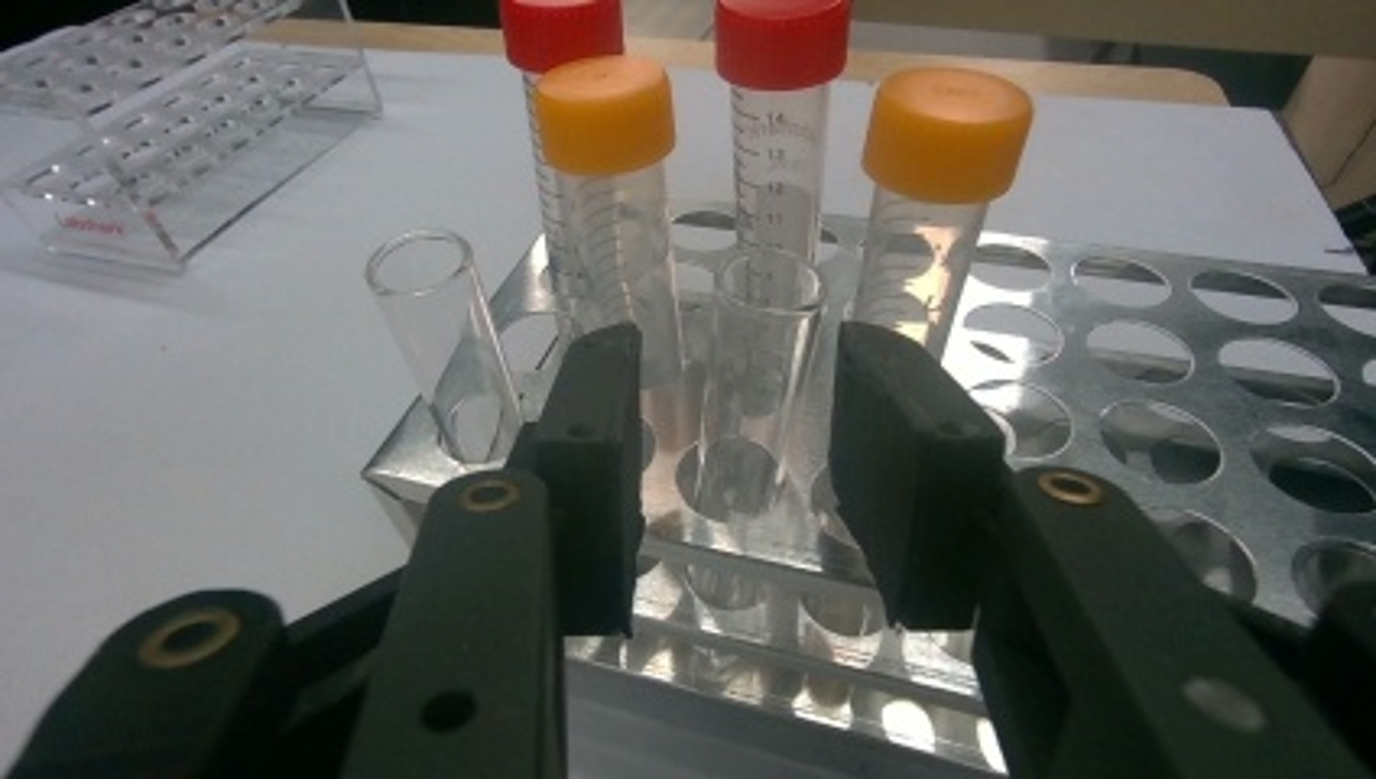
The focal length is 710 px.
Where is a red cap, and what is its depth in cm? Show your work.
Location: (780, 37)
Endpoints: (718, 45), (845, 45)
Size in pixels = 845 - 718 = 127 px
Actual size: about 2.0 cm
Distance from the camera = focal length * actual size / size in pixels = 710 * 2.0 / 127 = 11.2 cm
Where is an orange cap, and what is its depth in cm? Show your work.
Location: (952, 115)
Endpoints: (870, 120), (1019, 150)
Size in pixels = sqrt((1019 - 870)^2 + (150 - 120)^2) = 152 px
Actual size: about 2.0 cm
Distance from the camera = focal length * actual size / size in pixels = 710 * 2.0 / 152 = 9.3 cm
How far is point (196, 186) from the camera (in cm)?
30.9
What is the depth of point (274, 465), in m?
0.224
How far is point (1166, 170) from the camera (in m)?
0.319
